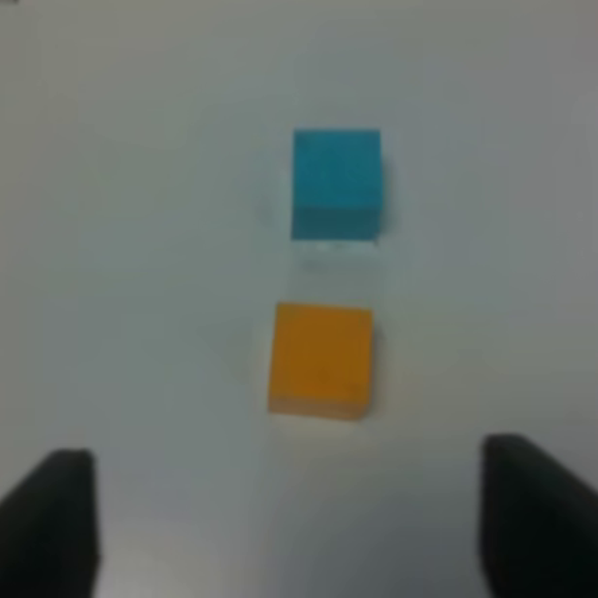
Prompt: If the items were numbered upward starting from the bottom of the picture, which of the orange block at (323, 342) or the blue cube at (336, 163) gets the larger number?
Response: the blue cube

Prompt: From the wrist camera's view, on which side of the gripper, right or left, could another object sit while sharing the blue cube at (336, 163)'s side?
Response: right

